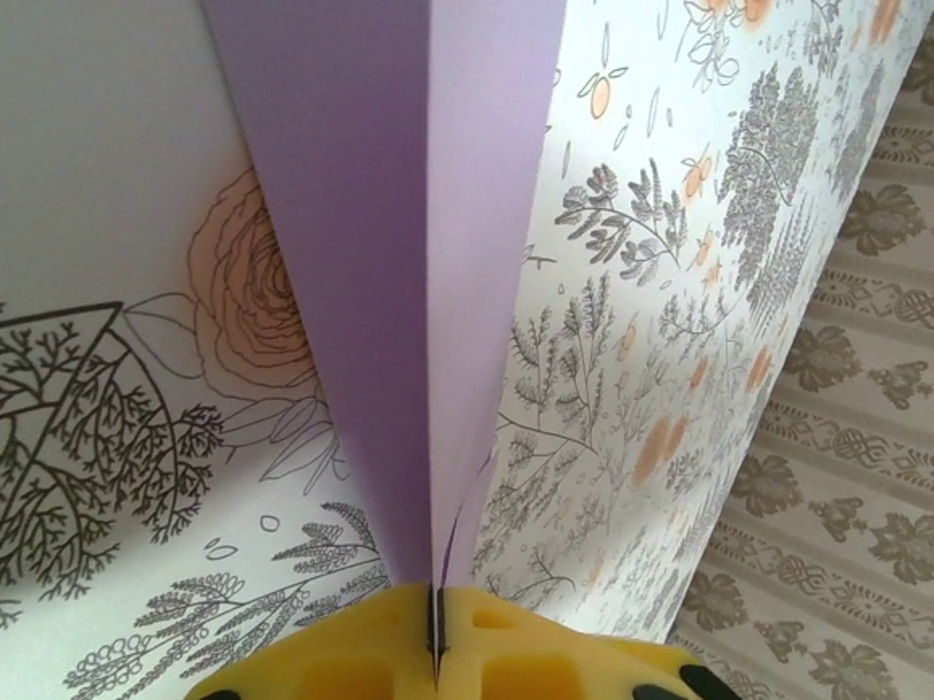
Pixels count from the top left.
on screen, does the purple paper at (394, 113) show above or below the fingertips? Above
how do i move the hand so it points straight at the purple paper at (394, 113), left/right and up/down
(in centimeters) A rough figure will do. Left: 1 cm; up: 7 cm
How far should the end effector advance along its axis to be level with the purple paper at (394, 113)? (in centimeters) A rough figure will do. Around 4 cm
